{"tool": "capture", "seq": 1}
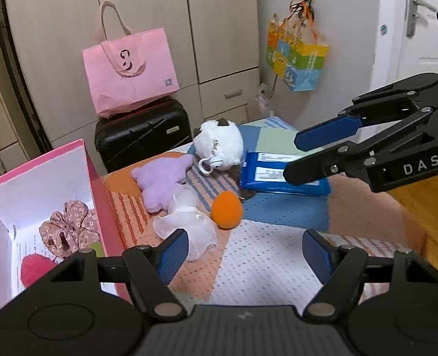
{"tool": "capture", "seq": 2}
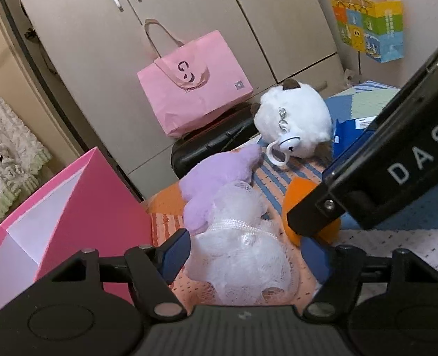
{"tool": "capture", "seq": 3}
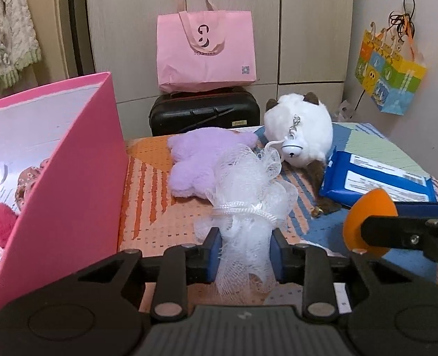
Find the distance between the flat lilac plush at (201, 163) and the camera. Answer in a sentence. I'd say 24.0 cm.
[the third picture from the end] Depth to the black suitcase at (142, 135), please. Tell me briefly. Roughly 87.5 cm from the viewpoint.
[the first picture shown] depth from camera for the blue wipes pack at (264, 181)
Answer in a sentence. It's 36.3 cm away.
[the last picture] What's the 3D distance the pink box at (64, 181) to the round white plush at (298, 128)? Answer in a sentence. It comes to 20.6 cm.
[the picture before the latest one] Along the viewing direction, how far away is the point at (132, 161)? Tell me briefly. Looks like 96.9 cm.
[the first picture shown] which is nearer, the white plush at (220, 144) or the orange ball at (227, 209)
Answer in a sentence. That would be the orange ball.
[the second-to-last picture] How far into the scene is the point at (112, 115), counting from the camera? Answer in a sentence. The camera is 88.0 cm from the point at (112, 115).
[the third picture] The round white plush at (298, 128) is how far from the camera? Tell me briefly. Depth: 24.3 cm.
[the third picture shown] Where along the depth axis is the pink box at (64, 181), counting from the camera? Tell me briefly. About 11.9 cm.
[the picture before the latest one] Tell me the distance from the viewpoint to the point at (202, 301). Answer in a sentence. It's roughly 18.0 cm from the lens.
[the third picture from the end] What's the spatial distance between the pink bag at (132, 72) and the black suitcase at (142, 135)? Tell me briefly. Straight line: 22.9 cm.
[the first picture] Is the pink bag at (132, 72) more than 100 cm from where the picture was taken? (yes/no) No
